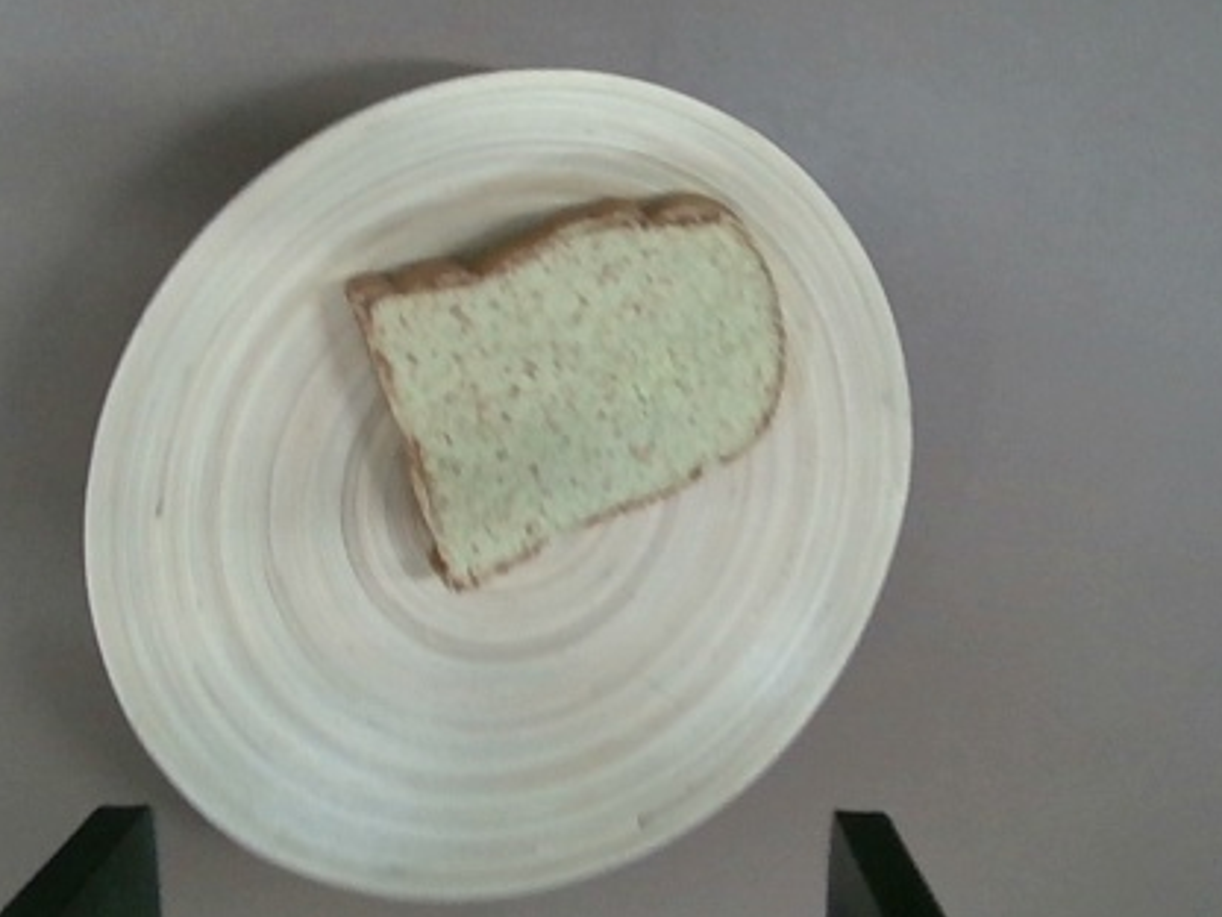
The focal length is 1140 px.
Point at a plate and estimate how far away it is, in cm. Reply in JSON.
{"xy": [265, 612], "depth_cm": 39.0}
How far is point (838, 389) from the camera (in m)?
0.431
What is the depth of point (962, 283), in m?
0.495
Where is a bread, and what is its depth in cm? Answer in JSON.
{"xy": [571, 386], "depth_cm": 39.3}
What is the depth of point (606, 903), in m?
0.517
